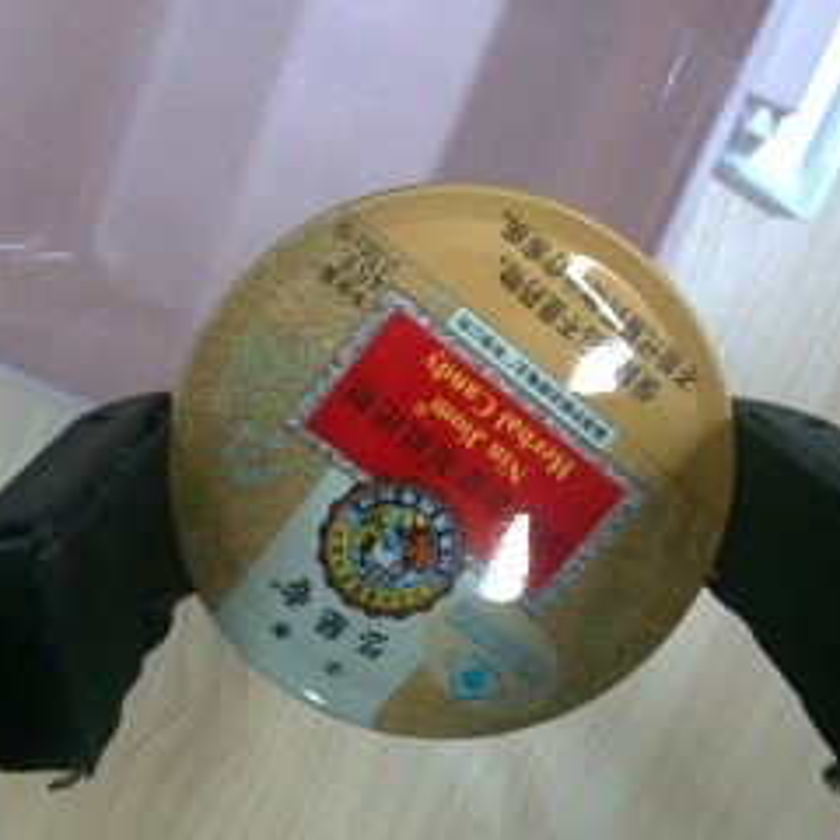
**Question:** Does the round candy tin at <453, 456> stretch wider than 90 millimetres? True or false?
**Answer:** false

